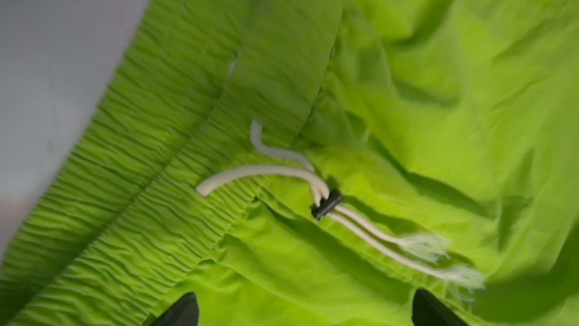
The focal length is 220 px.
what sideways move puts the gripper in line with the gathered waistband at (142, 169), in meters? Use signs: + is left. 0.090
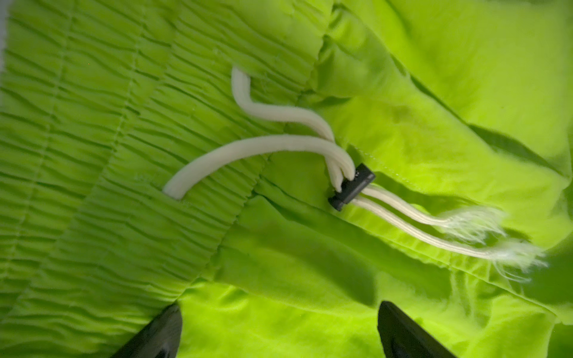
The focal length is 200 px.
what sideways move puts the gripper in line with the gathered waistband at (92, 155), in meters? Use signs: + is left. 0.068
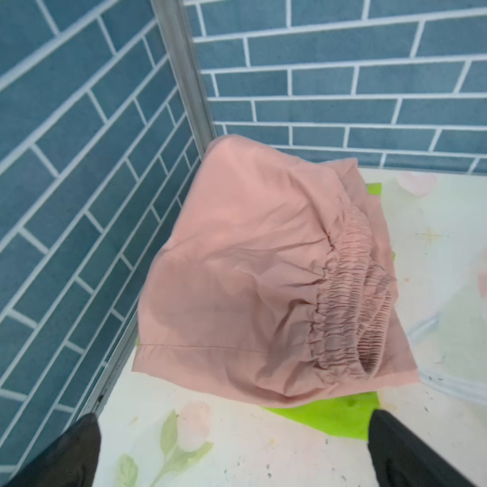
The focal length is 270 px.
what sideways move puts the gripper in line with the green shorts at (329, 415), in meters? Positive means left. -0.097
